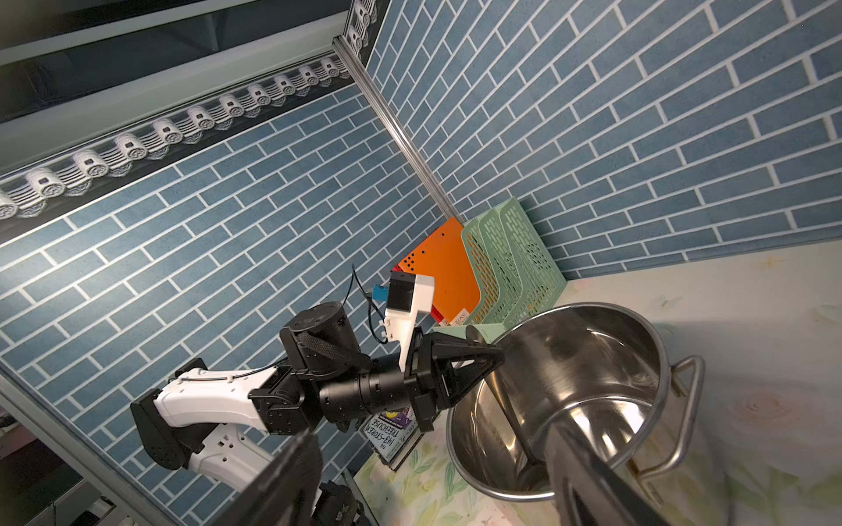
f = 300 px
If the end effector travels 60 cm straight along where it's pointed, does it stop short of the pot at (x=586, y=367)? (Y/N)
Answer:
N
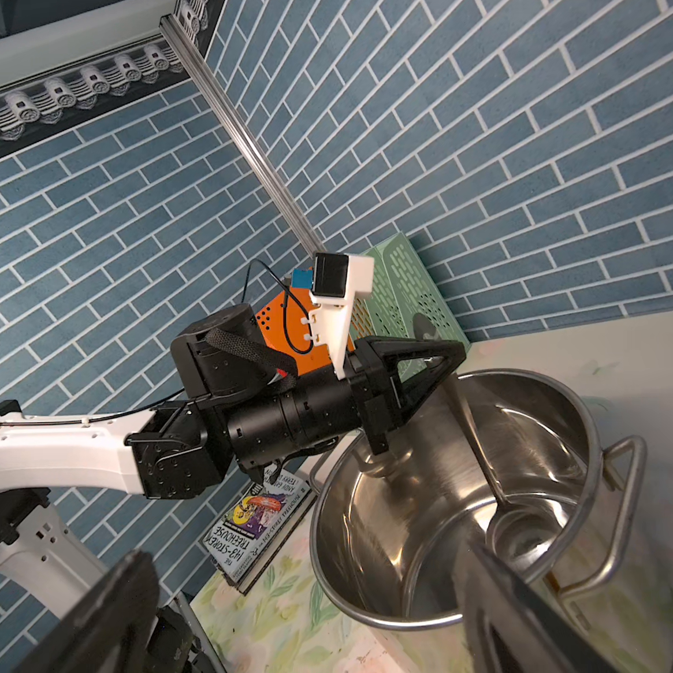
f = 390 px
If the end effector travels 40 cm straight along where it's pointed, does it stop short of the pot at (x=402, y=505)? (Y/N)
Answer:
N
